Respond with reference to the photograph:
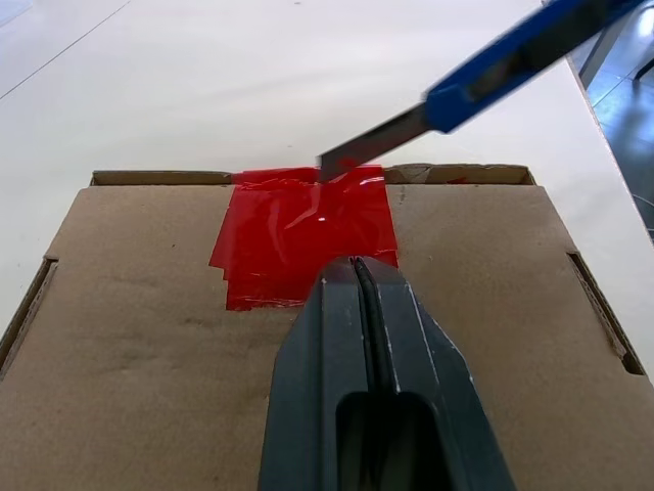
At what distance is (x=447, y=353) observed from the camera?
6.3cm

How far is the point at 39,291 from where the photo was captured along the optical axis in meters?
0.102

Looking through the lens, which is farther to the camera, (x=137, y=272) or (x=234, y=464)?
(x=137, y=272)

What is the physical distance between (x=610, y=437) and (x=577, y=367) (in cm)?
1.5

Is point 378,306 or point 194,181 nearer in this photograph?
point 378,306

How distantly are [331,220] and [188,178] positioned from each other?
0.055m

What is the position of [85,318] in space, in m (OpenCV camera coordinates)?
(-0.060, 0.018, 0.098)

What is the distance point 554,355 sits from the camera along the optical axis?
9.2 centimetres

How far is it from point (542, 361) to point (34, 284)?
127mm

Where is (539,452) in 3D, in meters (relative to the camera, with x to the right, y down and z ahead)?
(0.042, 0.041, 0.078)

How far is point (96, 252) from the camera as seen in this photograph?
0.110 m

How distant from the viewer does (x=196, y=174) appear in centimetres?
13.6

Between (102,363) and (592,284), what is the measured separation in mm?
122

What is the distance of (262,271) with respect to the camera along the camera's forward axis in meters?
0.104

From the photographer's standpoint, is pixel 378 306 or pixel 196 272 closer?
pixel 378 306

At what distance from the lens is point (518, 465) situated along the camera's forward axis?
7.7 centimetres

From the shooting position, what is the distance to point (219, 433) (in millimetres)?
79

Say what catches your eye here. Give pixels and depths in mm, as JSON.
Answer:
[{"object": "red tape", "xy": [306, 240], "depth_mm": 110}]
